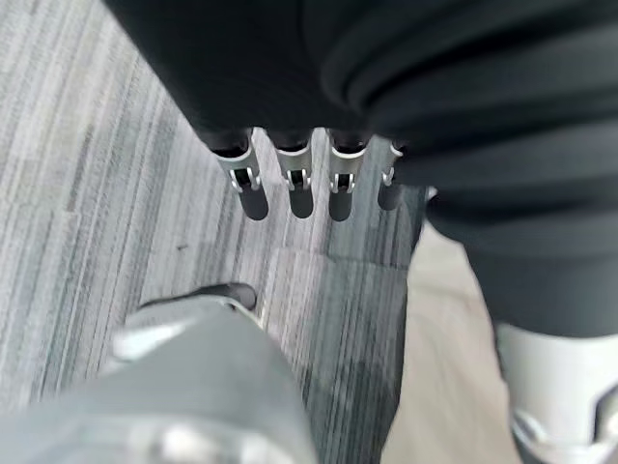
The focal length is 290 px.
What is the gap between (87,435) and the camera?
17.2cm

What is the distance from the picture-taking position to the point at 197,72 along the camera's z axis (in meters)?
0.07

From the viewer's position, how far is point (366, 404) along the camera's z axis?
1.794 feet

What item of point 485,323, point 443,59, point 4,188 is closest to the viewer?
point 443,59

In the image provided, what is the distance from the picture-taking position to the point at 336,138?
0.404ft

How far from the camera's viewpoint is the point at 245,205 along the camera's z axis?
166 mm

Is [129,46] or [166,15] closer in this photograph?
[166,15]

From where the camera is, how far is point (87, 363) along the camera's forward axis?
45.7cm

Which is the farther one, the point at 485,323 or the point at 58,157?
the point at 58,157

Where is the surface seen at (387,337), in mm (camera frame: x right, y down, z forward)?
(136, 186, 562)

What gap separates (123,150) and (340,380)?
548mm

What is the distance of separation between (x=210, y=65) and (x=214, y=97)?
11mm

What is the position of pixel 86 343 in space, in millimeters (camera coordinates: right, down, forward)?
(-360, 160, 457)

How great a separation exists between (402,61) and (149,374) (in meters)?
0.25

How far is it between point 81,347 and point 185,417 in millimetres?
402

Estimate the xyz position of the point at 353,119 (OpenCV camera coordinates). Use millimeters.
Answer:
(10, -34, 82)

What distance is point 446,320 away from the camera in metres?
0.32

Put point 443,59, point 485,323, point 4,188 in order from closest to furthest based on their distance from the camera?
point 443,59 → point 485,323 → point 4,188

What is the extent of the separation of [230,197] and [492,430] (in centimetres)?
47.0

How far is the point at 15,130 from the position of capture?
0.45m

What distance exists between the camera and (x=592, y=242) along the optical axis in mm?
51

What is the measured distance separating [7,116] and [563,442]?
0.70 m

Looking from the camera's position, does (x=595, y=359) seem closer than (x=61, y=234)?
Yes
